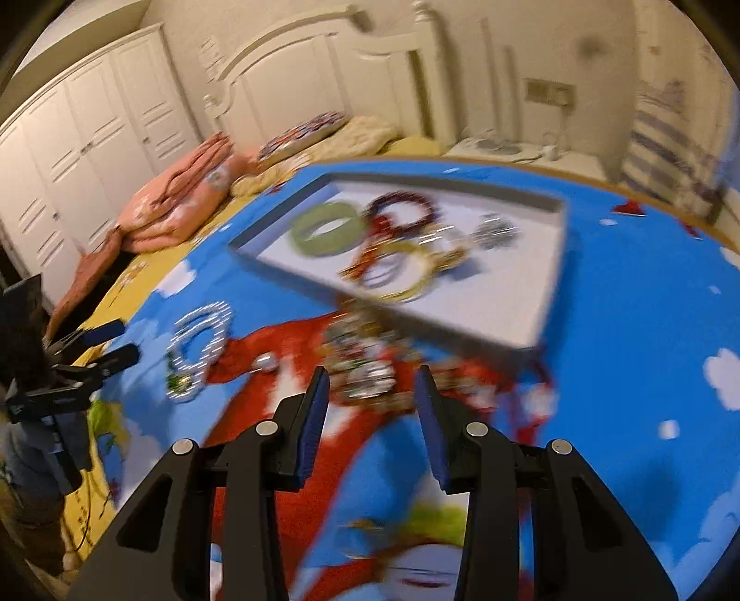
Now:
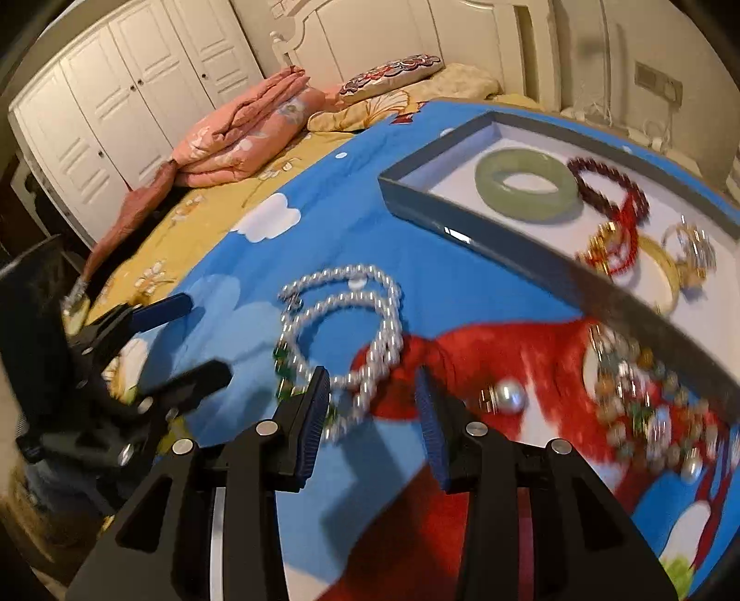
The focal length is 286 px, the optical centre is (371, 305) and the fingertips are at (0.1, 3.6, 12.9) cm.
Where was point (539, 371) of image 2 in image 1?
[294, 348]
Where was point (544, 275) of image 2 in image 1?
[313, 291]
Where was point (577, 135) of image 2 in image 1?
[390, 176]
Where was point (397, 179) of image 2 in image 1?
[239, 246]
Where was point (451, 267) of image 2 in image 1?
[264, 295]
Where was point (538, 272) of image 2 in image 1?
[310, 290]
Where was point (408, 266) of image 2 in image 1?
[241, 299]
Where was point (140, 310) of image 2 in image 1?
[90, 331]
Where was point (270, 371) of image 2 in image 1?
[165, 367]
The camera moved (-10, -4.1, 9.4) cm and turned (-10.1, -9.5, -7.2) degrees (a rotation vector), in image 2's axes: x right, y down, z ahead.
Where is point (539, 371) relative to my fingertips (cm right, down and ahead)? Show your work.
Same point in image 1: (294, 348)
Lens distortion: too large to triangulate
Estimated depth ≈ 11.3 cm
Right of the camera ≈ 7.7 cm
Down from the camera ≈ 3.0 cm
From the fingertips = (right, down, depth) - fingertips = (7.7, 3.0, 11.3) - (0.1, 3.6, 12.9) = (7.6, -0.6, -1.6) cm
Between the fingers? no
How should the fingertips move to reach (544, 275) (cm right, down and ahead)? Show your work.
Same point in image 1: (313, 291)
Lens distortion: too large to triangulate
Estimated depth ≈ 12.8 cm
Right of the camera ≈ 8.9 cm
Down from the camera ≈ -1.6 cm
From the fingertips = (right, down, depth) - fingertips = (8.9, -1.6, 12.8) - (0.1, 3.6, 12.9) = (8.8, -5.2, -0.1) cm
Between the fingers? no
